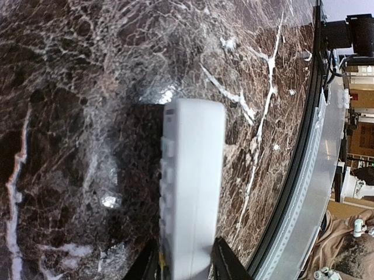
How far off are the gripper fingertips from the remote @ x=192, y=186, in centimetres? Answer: It measures 3.9 cm.
